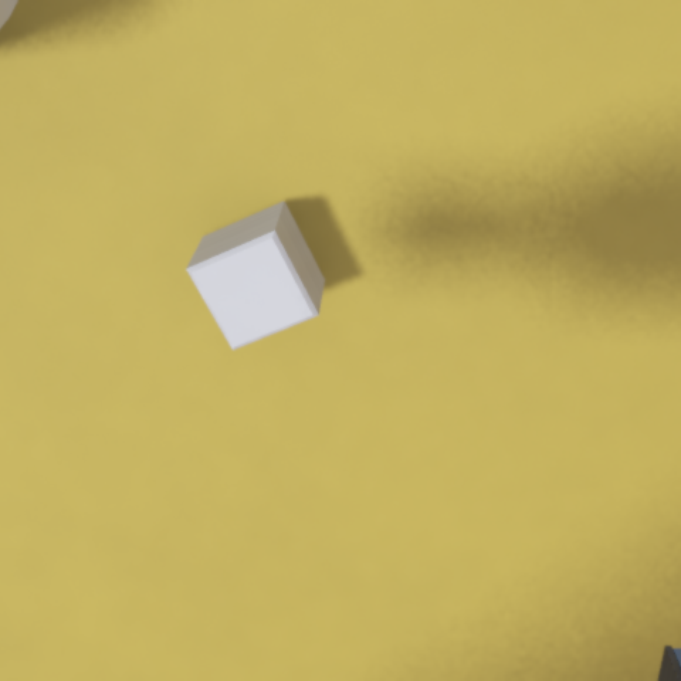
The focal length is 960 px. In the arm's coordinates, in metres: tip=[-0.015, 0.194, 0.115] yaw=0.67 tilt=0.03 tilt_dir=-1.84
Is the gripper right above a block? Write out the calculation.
Block: at (257, 275)
Spot straight below the gripper: (352, 270)
Error right in the picture: about -0.022 m
Error up in the picture: about 0.007 m
Picture right, in the arm's axes = (cos(yaw), sin(yaw)) = (cos(0.67), sin(0.67)) = (0.784, 0.621)
Picture up, in the arm's axes = (-sin(yaw), cos(yaw)) = (-0.621, 0.784)
Move = error right * picture right + error up * picture up = -0.022 * (0.784, 0.621) + 0.007 * (-0.621, 0.784) = (-0.022, -0.008) m
Target = tip + move = (-0.015, 0.194) + (-0.022, -0.008) = (-0.037, 0.186) m
Distance to move = sqrt((-0.022)^2 + (-0.008)^2) = 0.023 m
Lined up (within 0.02 m)? 0.023 >= 0.02, so no
